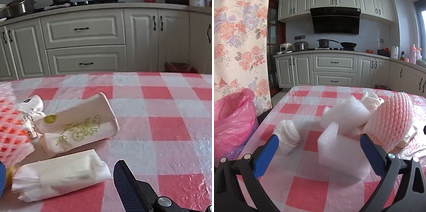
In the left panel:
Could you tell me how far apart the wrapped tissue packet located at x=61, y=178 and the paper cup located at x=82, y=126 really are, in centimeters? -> 6.9 centimeters
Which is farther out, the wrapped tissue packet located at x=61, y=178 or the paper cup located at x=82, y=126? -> the paper cup
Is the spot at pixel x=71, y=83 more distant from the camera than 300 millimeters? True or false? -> true
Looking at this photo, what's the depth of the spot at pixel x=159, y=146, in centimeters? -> 22.9 centimeters
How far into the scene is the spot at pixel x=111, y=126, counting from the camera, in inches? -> 8.6 inches
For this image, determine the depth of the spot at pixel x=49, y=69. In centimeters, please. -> 174.8 centimeters
